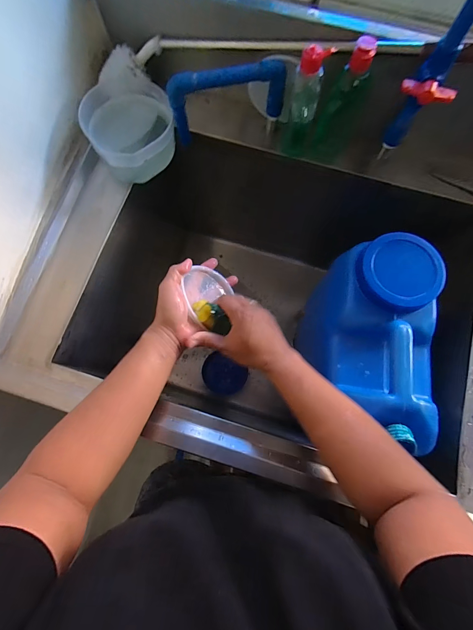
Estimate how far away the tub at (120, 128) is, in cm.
50.0
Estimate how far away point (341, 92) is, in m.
0.461
